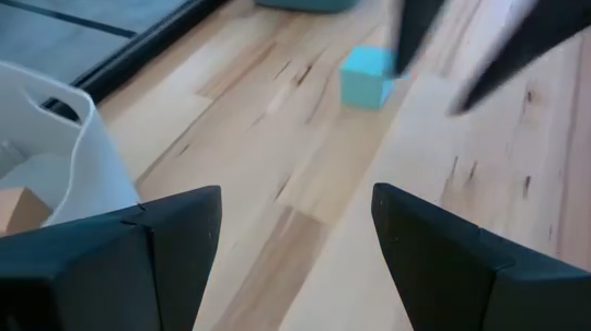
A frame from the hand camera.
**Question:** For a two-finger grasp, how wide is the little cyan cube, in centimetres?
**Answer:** Around 3.4 cm.

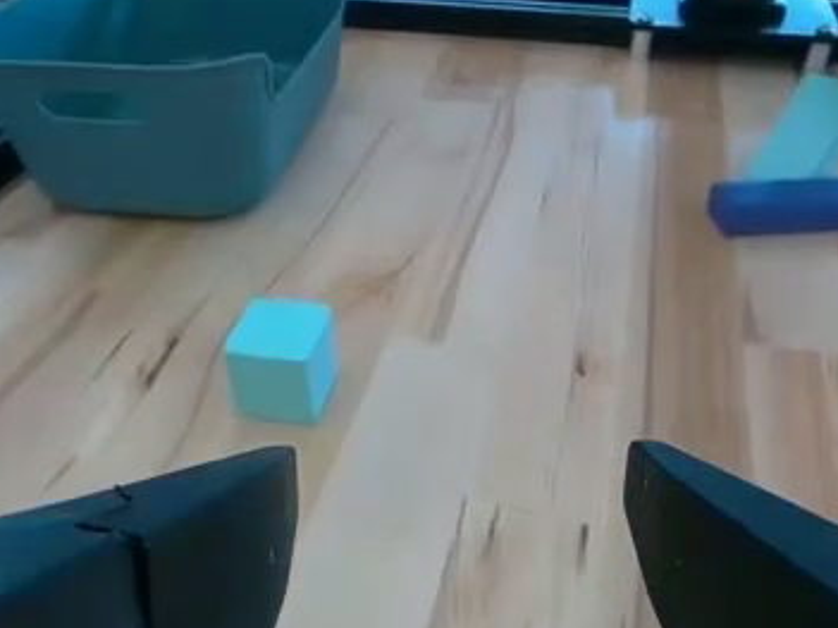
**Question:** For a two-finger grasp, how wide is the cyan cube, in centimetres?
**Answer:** Around 3.8 cm.

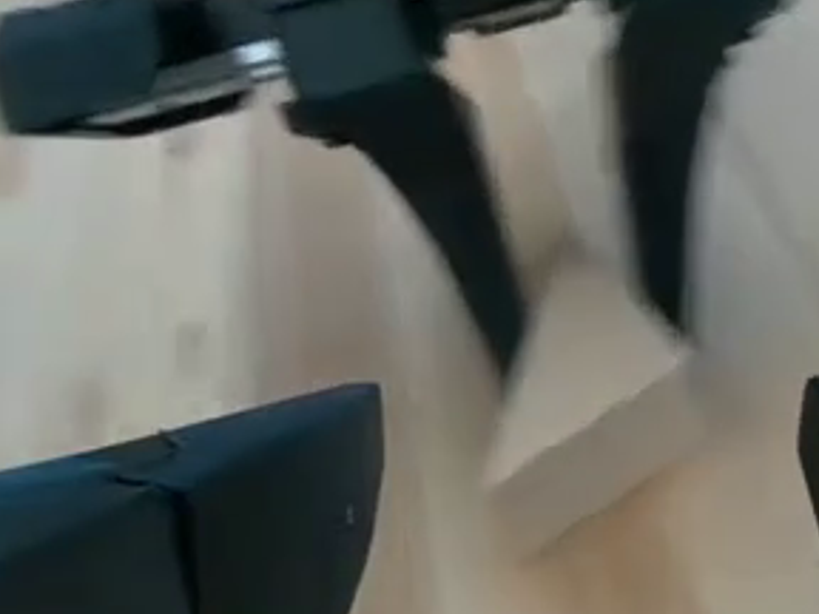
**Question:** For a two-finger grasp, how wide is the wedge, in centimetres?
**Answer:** Around 3.9 cm.

